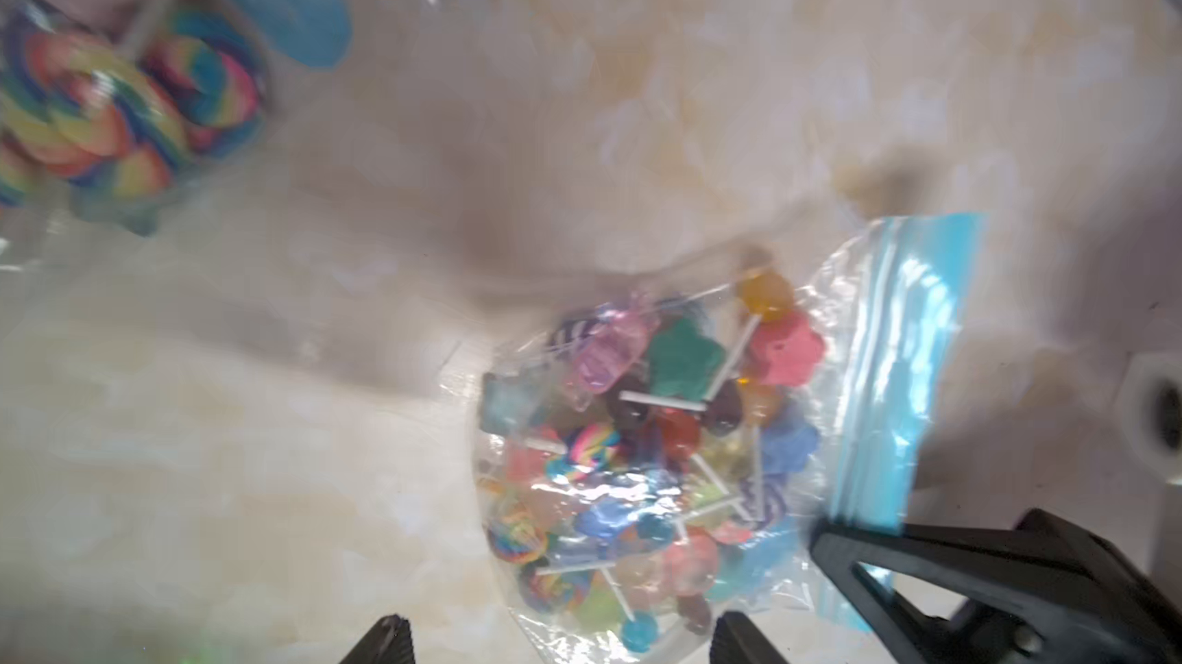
The estimated width of the ziploc bag at (713, 410) is 15.4 cm.
